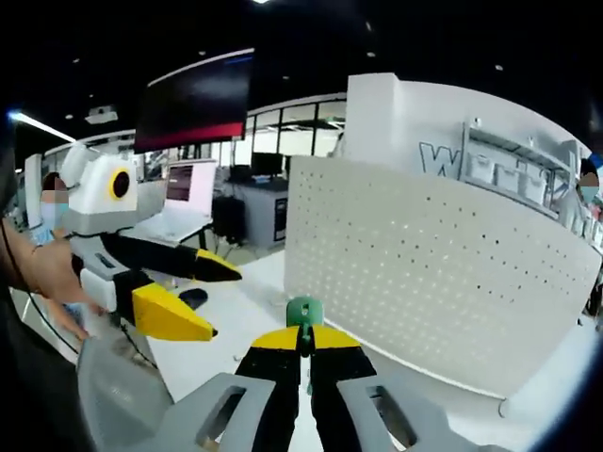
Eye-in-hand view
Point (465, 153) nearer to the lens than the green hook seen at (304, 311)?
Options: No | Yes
No
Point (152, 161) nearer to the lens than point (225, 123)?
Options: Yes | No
No
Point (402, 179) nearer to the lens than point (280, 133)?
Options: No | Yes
Yes
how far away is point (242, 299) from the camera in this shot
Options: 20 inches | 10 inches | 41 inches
20 inches
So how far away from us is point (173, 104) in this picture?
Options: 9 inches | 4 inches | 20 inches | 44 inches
20 inches
